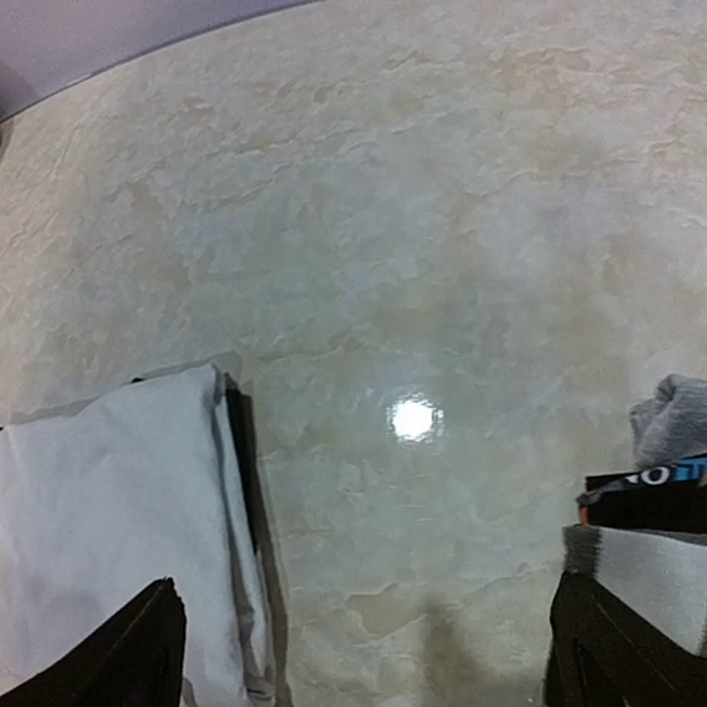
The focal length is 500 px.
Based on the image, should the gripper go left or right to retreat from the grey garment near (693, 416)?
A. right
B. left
B.
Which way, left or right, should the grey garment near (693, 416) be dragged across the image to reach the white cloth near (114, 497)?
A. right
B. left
B.
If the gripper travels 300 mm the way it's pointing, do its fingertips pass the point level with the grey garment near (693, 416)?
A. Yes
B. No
A.
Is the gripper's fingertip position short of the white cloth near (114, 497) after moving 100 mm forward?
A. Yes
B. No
A.
